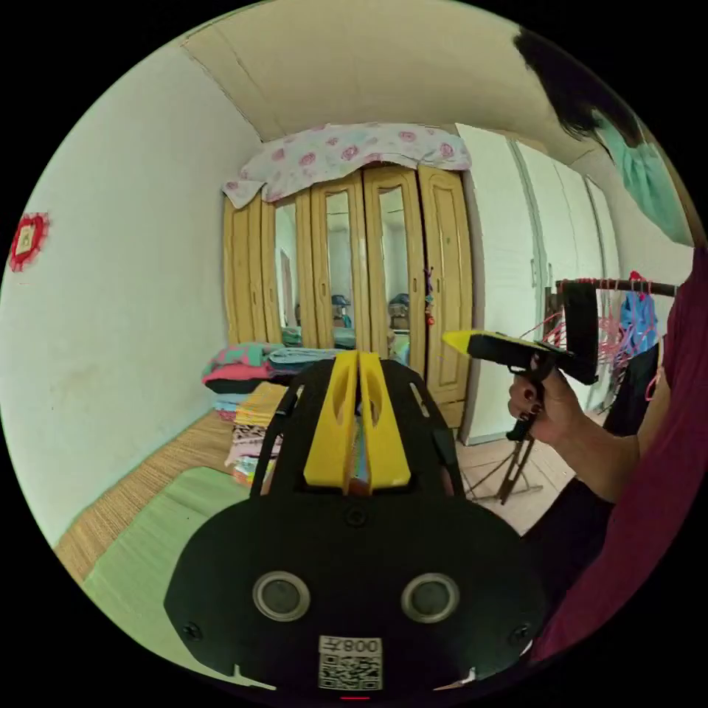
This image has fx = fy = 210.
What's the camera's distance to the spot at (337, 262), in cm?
168.7 cm

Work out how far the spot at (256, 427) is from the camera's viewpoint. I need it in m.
0.829 m

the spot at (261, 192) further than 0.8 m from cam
Yes

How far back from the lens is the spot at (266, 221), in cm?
148.7 cm

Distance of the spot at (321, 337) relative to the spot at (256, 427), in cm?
110.8 cm

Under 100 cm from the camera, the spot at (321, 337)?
No

